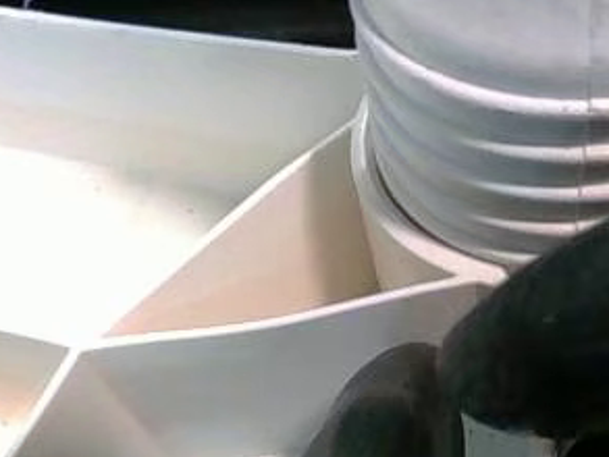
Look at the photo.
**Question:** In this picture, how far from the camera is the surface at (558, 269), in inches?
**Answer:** Estimated at 2.4 inches.

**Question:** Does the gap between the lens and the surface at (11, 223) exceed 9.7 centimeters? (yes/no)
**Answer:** Yes.

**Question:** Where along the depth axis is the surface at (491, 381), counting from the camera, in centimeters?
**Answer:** Its depth is about 6.7 centimeters.

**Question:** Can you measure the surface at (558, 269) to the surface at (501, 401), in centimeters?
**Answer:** It comes to 1.3 centimeters.

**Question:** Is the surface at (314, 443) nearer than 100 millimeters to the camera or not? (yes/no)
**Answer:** Yes.

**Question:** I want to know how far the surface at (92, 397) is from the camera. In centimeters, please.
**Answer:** Around 13.1 centimeters.

